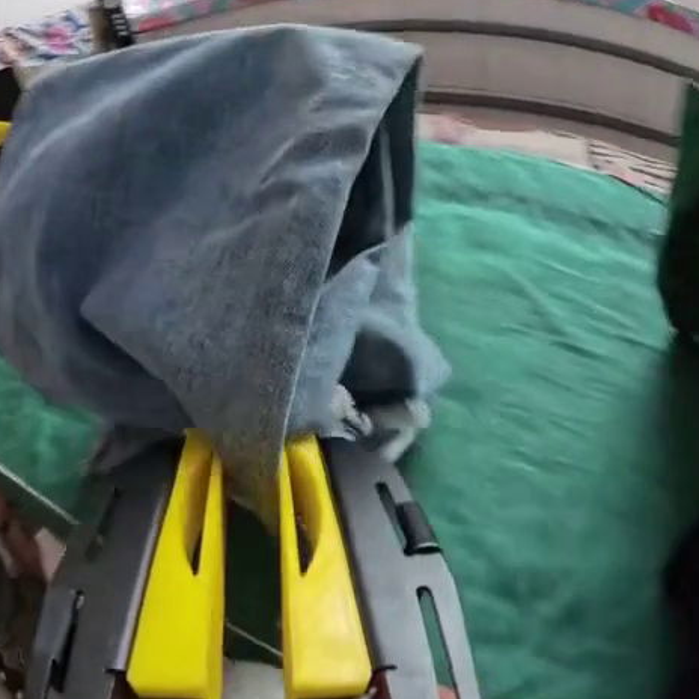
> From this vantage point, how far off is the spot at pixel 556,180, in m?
0.653
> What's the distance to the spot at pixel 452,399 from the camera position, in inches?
15.1
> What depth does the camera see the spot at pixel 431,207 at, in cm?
62.6
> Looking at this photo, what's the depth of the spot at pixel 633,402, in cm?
37.4
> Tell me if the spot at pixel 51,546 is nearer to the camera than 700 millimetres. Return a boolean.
true
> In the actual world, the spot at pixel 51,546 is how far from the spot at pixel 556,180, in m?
0.852
